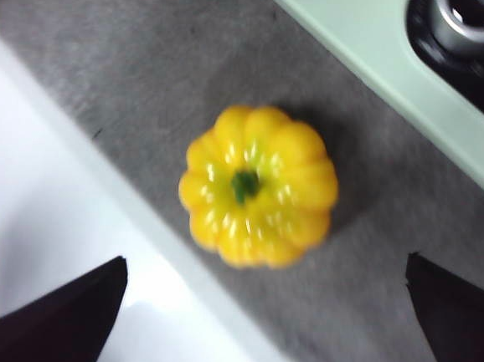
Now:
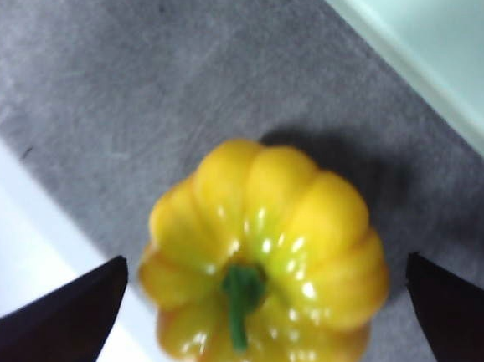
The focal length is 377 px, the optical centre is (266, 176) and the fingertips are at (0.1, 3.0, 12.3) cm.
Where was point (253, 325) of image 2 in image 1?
[252, 207]
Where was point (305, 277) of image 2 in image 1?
[281, 176]
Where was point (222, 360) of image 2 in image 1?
[232, 225]
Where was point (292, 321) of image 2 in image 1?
[276, 204]
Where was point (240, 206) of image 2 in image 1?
[241, 139]
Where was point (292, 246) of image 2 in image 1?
[272, 158]
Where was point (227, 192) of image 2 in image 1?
[233, 133]
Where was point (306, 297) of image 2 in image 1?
[282, 188]
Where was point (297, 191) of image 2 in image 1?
[275, 129]
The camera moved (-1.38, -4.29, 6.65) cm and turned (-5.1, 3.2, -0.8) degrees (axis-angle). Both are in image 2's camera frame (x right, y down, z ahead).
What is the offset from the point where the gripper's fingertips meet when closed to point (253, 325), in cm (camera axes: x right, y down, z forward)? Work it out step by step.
In image 1: (252, 207)
Lens distortion: small
Without the rotation = (252, 207) rotated by (5.1, -3.2, 0.8) degrees = (231, 173)
Disparity in y = 173 − 325 = -152 px
Pixels from centre = 173 − 176 = -3 px
Depth = (focal length × move down − pixels from centre × move ahead) ÷ disparity = (377 × (-4.29) − (-3) × 6.65) ÷ (-152) = (-1617.33 − (-19.95)) ÷ (-152) = -1597.38 ÷ (-152) = 10.5 cm
Right of the camera = (x − centre x) × depth ÷ focal length = (253 − 266) × 10.5 ÷ 377 = -0.4 cm
Down from the camera = (y − centre y) × depth ÷ focal length = (325 − 176) × 10.5 ÷ 377 = 4.1 cm
From the fingertips = (right, down, depth) − fingertips = (-0.4, 4.1, 10.5) − (0.1, 3.0, 12.3) = (-0.5, 1.1, -1.8) cm
Would closing now pinch that exact spot? yes
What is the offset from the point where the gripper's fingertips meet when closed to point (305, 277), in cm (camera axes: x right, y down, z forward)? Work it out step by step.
In image 1: (281, 176)
Lens distortion: small
Without the rotation = (281, 176) rotated by (5.1, -3.2, 0.8) degrees = (260, 142)
Disparity in y = 142 − 277 = -135 px
Pixels from centre = 142 − 176 = -34 px
Depth = (focal length × move down − pixels from centre × move ahead) ÷ disparity = (377 × (-4.29) − (-34) × 6.65) ÷ (-135) = (-1617.33 − (-226.1)) ÷ (-135) = -1391.23 ÷ (-135) = 10.3 cm
Right of the camera = (x − centre x) × depth ÷ focal length = (305 − 266) × 10.3 ÷ 377 = 1.1 cm
Down from the camera = (y − centre y) × depth ÷ focal length = (277 − 176) × 10.3 ÷ 377 = 2.8 cm
From the fingertips = (right, down, depth) − fingertips = (1.1, 2.8, 10.3) − (0.1, 3.0, 12.3) = (1.0, -0.2, -2.0) cm
Would closing now pinch that exact spot? yes
